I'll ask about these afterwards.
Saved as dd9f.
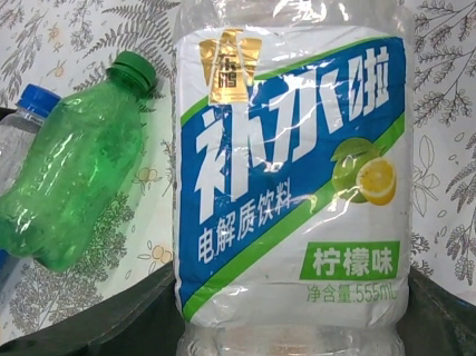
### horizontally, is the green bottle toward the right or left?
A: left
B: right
A

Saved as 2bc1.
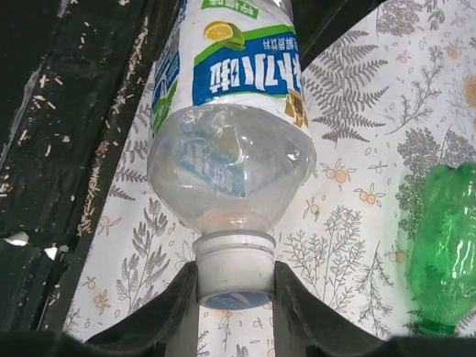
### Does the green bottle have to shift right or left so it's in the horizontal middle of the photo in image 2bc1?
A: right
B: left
B

